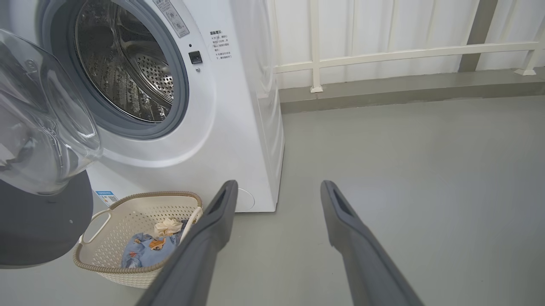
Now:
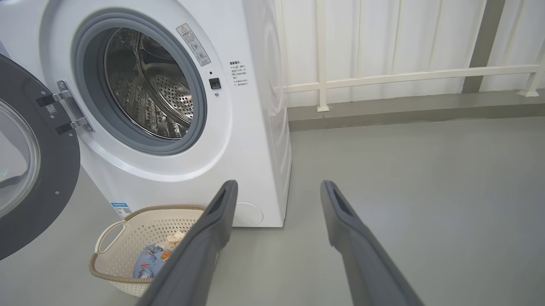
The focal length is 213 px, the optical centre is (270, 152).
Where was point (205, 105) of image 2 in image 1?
[186, 83]
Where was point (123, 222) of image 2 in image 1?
[108, 211]
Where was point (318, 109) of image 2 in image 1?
[312, 89]
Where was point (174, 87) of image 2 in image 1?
[157, 66]
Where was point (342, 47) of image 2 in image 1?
[336, 23]
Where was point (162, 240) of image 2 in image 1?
[151, 228]
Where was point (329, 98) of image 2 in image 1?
[323, 78]
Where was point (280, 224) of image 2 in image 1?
[272, 209]
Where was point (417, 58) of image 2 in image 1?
[414, 35]
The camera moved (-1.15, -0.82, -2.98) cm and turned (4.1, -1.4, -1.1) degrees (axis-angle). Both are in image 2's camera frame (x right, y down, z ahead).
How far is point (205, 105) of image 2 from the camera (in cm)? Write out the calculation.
In image 1: (186, 83)
Lens distortion: small
With the camera's turn undone = (186, 83) rotated by (-4.1, 1.4, 1.1) degrees = (195, 99)
Disparity in x = 195 - 205 = -10 px
Pixels from centre = 195 - 270 = -75 px
Depth = (focal length * move right - pixels from centre * move ahead) / disparity = (213 * (-1.15) - (-75) * (-2.98)) / (-10) = (-244.95 - 223.5) / (-10) = -468.45 / (-10) = 46.8 cm
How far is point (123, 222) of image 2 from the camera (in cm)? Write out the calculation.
In image 1: (108, 211)
Lens distortion: small
With the camera's turn undone = (108, 211) rotated by (-4.1, 1.4, 1.1) degrees = (111, 223)
Disparity in x = 111 - 123 = -12 px
Pixels from centre = 111 - 270 = -159 px
Depth = (focal length * move right - pixels from centre * move ahead) / disparity = (213 * (-1.15) - (-159) * (-2.98)) / (-12) = (-244.95 - 473.82) / (-12) = -718.77 / (-12) = 59.9 cm
